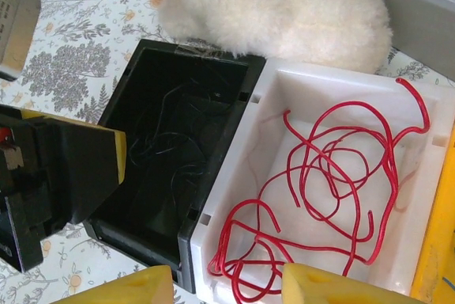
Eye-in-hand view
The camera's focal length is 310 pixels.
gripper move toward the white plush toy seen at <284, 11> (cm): 4.0 right, 7.5 up and 15.4 forward
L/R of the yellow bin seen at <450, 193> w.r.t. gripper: right
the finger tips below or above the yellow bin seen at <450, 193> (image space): below
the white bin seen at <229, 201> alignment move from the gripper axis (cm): 0.4 right and 4.1 down
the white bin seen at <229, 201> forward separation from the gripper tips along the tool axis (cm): 10.9
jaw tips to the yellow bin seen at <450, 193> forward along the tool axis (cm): 6.6
